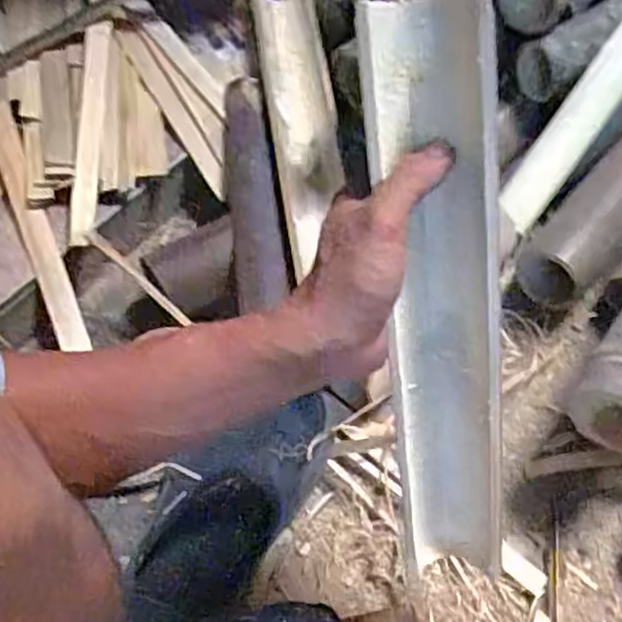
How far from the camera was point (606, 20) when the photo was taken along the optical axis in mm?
765

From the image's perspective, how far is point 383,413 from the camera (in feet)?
2.201

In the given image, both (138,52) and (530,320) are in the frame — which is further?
(138,52)

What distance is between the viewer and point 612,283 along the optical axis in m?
0.698

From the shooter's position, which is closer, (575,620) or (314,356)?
(314,356)

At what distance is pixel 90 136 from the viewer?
2.509 feet

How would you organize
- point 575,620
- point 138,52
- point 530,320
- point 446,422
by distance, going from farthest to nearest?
point 138,52
point 530,320
point 575,620
point 446,422

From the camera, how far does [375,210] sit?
37.2 centimetres

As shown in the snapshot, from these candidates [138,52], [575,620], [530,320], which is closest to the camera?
[575,620]

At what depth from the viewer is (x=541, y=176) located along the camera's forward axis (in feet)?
2.474

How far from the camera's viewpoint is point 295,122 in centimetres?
75.4

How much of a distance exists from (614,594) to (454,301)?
1.144 feet

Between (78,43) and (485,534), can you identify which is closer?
(485,534)

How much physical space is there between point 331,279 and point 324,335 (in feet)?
0.097

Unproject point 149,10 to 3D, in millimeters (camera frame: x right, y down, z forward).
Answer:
(-159, -300, 841)

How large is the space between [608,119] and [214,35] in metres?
0.443

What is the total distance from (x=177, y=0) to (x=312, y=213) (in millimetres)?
282

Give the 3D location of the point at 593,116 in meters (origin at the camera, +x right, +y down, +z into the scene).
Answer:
(0.309, -0.204, 0.779)

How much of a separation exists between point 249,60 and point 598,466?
1.805 feet

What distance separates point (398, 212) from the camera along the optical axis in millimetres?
374

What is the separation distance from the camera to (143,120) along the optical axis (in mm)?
781

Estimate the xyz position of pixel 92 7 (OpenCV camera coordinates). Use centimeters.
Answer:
(-21.2, -29.4, 82.5)

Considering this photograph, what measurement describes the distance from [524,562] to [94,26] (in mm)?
665
